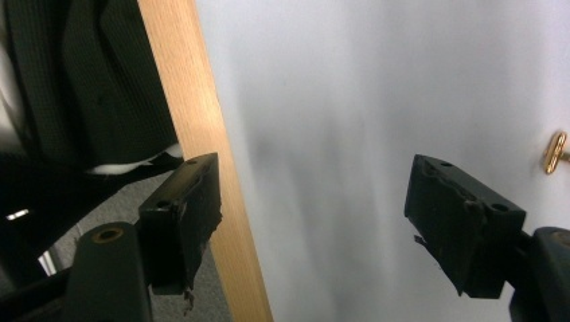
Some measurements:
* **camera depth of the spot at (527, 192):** 5.0 in.
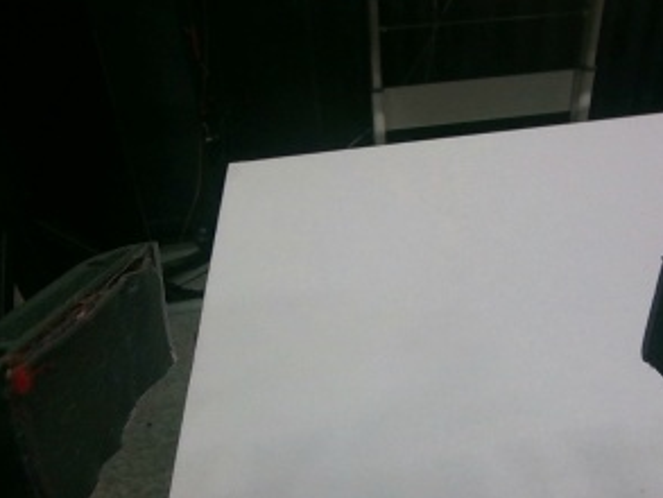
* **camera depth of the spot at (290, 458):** 7.4 in.
